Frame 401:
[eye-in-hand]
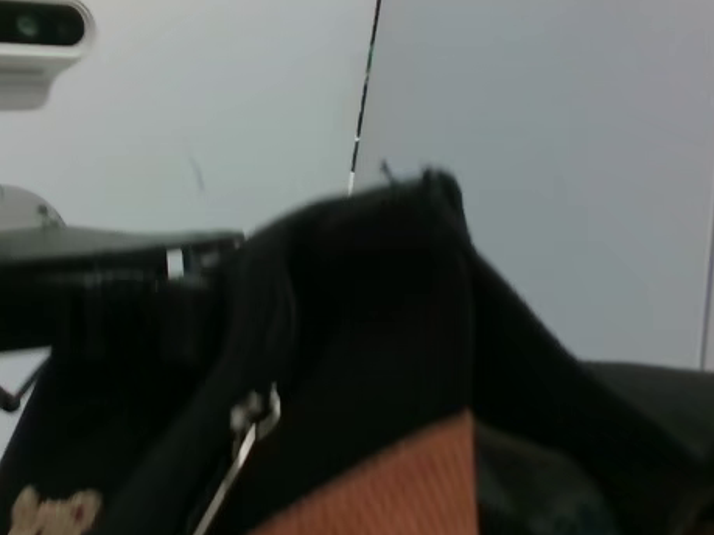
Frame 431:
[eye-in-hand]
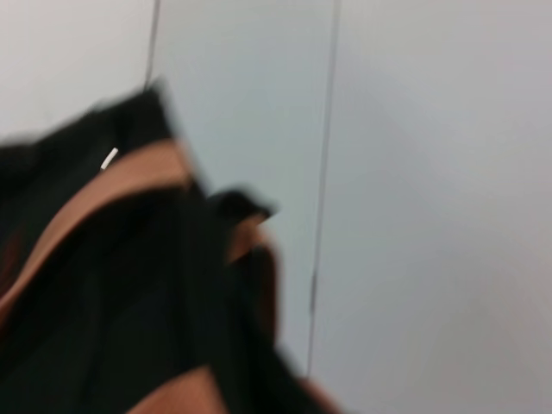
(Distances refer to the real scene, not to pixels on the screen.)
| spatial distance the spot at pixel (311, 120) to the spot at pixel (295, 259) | 7 inches |
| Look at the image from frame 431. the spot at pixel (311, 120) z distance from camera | 27 inches |
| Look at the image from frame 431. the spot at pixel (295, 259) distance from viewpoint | 26 inches |
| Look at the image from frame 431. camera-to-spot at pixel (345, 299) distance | 24 inches |
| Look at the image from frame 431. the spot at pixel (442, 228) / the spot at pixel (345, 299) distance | 6 inches |
